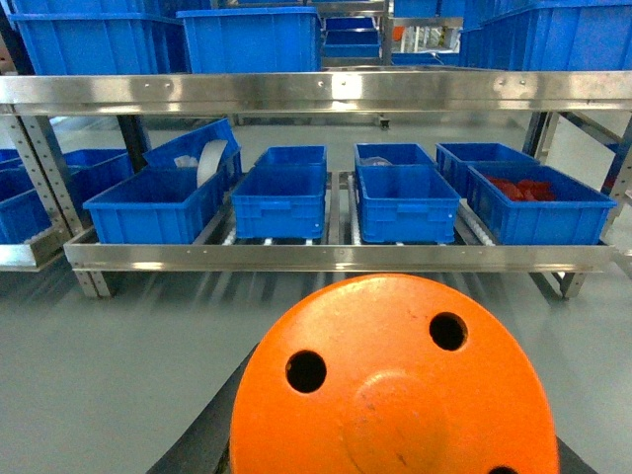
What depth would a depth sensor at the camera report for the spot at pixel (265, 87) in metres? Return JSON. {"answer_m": 1.038}
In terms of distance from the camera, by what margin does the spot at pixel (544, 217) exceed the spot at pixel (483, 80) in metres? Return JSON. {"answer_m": 0.280}
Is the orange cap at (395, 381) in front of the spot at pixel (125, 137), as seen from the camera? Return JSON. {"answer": true}
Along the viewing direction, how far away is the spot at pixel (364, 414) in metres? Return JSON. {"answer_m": 0.070}
